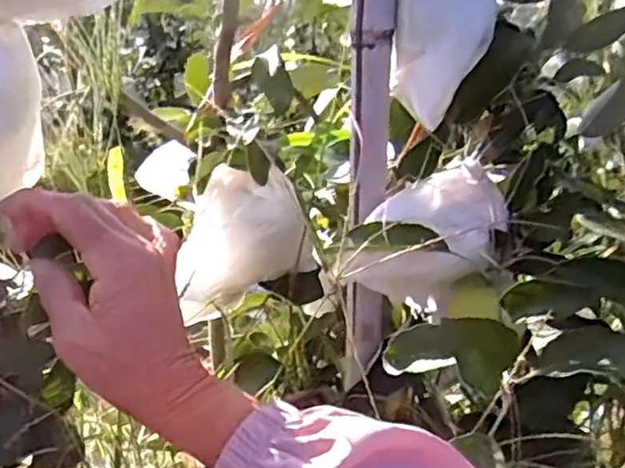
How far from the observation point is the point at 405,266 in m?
0.47

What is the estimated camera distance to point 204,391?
0.997 ft

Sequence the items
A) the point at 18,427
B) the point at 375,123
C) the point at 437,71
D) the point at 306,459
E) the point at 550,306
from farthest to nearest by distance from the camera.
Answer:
1. the point at 375,123
2. the point at 437,71
3. the point at 550,306
4. the point at 18,427
5. the point at 306,459

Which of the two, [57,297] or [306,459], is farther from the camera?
[57,297]

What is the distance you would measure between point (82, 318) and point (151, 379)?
46 mm

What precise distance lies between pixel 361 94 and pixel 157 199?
1.005 feet

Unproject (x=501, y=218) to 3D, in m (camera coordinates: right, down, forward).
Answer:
(0.129, -0.010, 0.455)

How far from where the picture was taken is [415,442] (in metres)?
0.30

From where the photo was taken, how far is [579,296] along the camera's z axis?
377 millimetres

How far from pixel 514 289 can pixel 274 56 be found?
33.3cm

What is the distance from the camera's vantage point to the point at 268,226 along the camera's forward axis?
568 mm

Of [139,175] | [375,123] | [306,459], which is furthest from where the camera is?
[139,175]

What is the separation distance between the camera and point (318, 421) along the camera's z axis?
0.29 metres

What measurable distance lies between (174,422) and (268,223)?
0.28 m

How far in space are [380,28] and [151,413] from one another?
0.29 metres

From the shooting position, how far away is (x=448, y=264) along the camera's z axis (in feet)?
1.53

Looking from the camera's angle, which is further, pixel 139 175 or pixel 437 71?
pixel 139 175

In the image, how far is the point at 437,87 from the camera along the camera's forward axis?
431 millimetres

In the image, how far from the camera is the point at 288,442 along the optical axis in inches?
11.14

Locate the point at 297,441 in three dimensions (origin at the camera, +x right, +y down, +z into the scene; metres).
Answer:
(-0.007, 0.095, 0.282)

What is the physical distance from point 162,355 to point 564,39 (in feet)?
1.16

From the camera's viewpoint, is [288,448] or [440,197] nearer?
[288,448]

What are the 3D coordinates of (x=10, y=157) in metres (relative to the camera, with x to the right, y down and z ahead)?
(-0.180, -0.045, 0.372)
